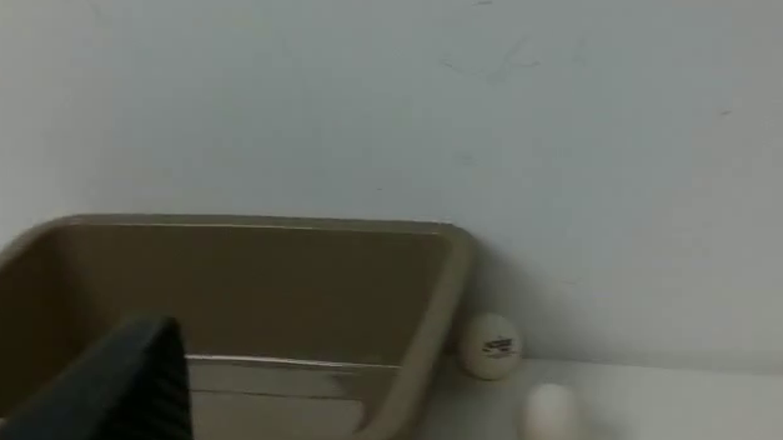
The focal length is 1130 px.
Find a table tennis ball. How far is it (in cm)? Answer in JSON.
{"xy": [490, 341], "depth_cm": 69.7}
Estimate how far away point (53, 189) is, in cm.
78.9
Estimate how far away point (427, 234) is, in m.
0.700
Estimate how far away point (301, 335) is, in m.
0.744
